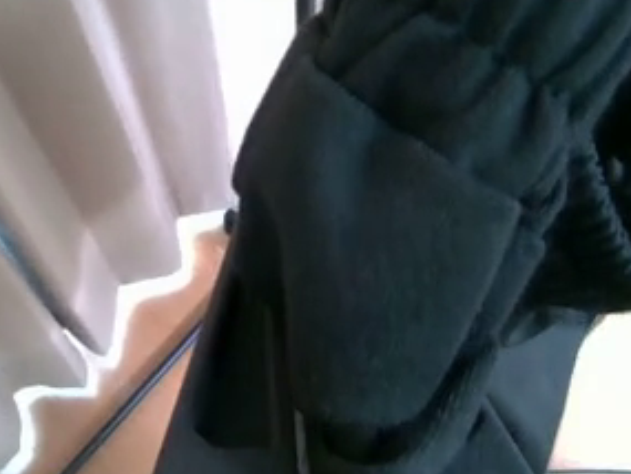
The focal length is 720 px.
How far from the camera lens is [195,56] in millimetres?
1015

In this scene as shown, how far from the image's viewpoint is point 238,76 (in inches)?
43.77

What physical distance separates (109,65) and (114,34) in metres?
0.07

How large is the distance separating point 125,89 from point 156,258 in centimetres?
37.1

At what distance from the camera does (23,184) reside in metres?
0.87

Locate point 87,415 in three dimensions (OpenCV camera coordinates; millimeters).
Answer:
(-404, 314, 1230)

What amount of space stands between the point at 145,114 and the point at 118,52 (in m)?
0.14

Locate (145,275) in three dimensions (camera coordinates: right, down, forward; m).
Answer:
(-0.317, 0.072, 1.307)

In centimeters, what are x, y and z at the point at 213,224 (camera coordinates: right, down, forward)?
(-20.2, -2.3, 139.9)

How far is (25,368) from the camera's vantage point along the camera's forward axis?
3.757ft

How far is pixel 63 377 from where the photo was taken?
1205 millimetres

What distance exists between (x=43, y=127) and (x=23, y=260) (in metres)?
0.18

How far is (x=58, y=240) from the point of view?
3.264ft

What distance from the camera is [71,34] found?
0.79 metres

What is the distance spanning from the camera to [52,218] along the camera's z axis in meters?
0.97

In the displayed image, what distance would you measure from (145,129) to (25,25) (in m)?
0.35

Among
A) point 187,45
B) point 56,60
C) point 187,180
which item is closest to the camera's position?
point 56,60

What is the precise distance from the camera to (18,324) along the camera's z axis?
1.02m

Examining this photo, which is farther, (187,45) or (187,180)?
(187,180)

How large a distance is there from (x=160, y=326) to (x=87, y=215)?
30.4 centimetres

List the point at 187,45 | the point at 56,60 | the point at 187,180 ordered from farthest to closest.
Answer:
1. the point at 187,180
2. the point at 187,45
3. the point at 56,60
